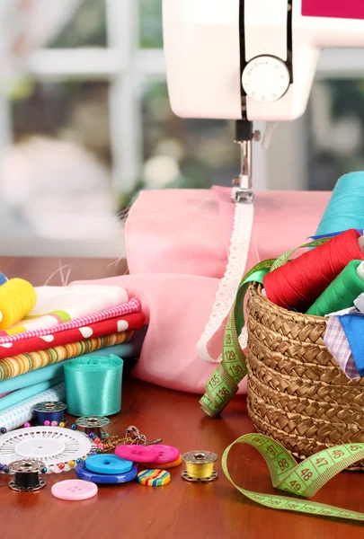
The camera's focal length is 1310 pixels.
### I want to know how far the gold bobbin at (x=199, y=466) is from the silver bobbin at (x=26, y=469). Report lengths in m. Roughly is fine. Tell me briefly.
Looks like 0.11 metres.

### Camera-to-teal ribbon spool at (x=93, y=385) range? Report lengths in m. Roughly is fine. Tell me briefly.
I'd estimate 0.94 metres.

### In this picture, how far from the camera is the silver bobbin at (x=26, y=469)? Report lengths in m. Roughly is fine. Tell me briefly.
0.83 metres.

